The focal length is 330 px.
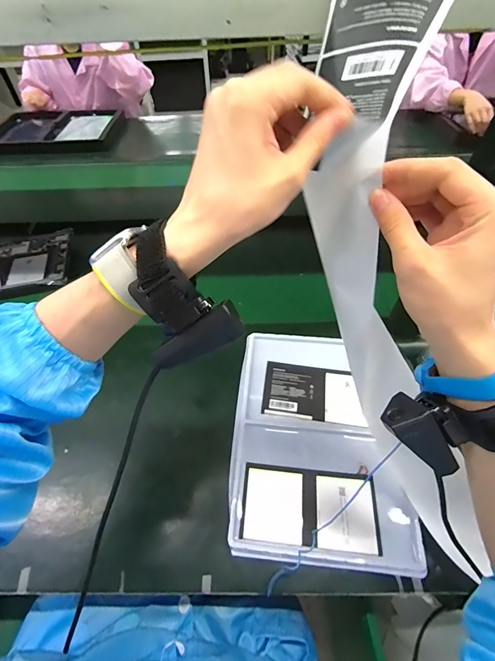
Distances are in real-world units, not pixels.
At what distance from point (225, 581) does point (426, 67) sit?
5.115ft

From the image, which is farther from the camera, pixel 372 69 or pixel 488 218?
pixel 372 69

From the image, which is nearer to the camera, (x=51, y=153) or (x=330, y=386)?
(x=330, y=386)

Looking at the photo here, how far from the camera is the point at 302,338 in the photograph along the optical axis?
57.8cm

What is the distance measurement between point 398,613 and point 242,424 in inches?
20.73

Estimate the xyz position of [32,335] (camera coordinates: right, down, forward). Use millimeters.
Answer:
(-147, 3, 222)

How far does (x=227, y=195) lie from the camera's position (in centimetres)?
19.3

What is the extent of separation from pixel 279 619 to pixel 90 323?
0.480m

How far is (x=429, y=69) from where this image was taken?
1129 mm

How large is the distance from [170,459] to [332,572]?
0.852 feet

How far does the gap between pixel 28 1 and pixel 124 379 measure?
1.484ft

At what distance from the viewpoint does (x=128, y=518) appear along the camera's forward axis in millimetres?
458

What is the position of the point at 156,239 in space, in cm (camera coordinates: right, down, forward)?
(-5.7, -5.7, 20.4)

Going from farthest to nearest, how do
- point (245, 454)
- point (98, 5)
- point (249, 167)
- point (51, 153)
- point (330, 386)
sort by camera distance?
point (51, 153) > point (330, 386) > point (245, 454) > point (98, 5) > point (249, 167)

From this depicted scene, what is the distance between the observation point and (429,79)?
113.3 centimetres

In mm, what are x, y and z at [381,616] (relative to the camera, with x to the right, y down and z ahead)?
(263, 563, 660)

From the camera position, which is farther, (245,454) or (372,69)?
(245,454)

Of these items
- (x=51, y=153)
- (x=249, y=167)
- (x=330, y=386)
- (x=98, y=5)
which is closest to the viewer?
(x=249, y=167)

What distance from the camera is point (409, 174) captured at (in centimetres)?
22.0

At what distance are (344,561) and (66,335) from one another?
403 mm

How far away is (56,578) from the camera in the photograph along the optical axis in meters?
0.404

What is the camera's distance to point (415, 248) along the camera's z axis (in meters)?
0.212

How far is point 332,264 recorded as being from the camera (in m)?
0.298
